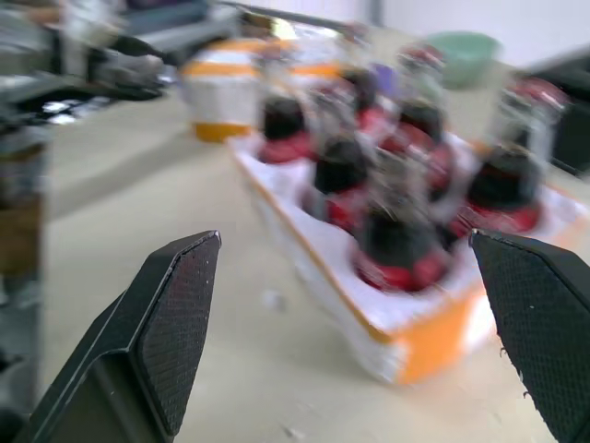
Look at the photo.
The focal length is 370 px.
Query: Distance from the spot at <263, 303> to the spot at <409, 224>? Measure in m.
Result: I'd say 0.172 m.
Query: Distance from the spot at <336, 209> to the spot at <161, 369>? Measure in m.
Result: I'd say 0.212 m.
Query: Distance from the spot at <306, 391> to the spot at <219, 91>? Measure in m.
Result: I'd say 0.409 m.
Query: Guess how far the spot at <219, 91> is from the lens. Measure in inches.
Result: Estimated at 20.1 in.
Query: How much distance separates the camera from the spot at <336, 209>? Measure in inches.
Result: About 10.5 in.
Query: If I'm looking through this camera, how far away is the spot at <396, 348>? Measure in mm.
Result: Approximately 209 mm.
